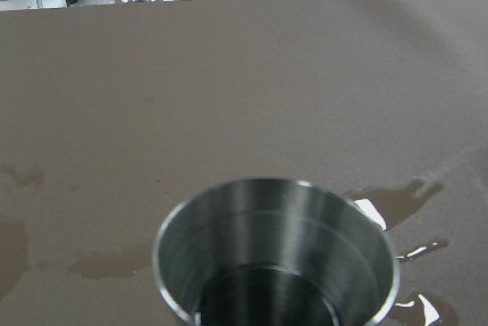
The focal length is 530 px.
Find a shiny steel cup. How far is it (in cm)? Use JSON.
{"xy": [276, 274], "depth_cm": 20.4}
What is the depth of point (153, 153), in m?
0.360
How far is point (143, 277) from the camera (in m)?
0.272
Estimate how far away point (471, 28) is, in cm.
57.1
